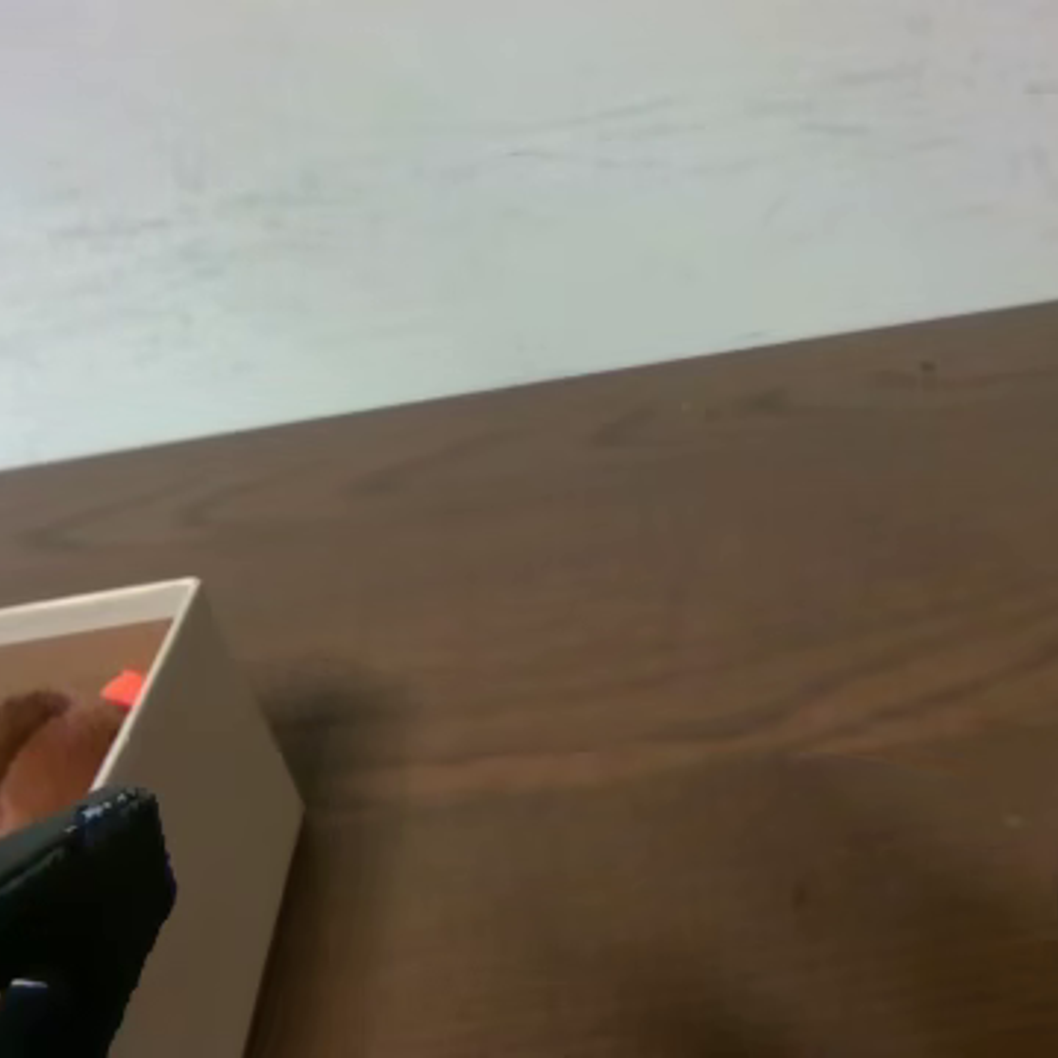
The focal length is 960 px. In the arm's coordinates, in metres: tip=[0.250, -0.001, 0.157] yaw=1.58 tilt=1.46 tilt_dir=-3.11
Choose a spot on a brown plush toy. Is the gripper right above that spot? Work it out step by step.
Brown plush toy: at (13, 768)
Going straight down, the gripper lands: below the image
Gap right in the image ≈ -0.171 m
Gap up in the image ≈ 0.114 m
Image right, in the arm's axes = (cos(yaw), sin(yaw)) = (cos(1.58), sin(1.58)) = (-0.009, 1.000)
Image up, in the arm's axes = (-sin(yaw), cos(yaw)) = (-1.000, -0.009)
Move = gap right × image right + gap up × image up = -0.171 × (-0.009, 1.000) + 0.114 × (-1.000, -0.009) = (-0.112, -0.172) m
New position = tip + move = (0.250, -0.001) + (-0.112, -0.172) = (0.138, -0.173) m
Length of the move = √((-0.112)² + (-0.172)²) = 0.205 m
Lined up (within 0.02 m)? 0.205 ≥ 0.02, so no
